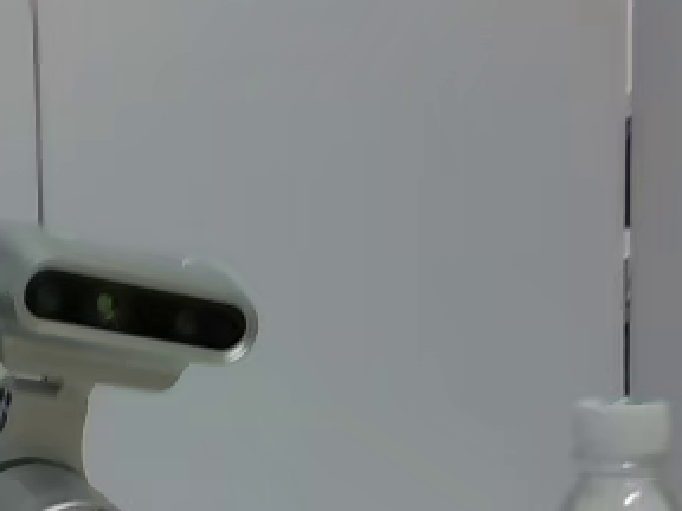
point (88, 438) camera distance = 87.3 cm.
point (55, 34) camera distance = 86.3 cm.
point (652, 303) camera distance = 98.1 cm.
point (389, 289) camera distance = 94.5 cm.
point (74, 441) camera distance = 49.2 cm.
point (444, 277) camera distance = 95.9 cm.
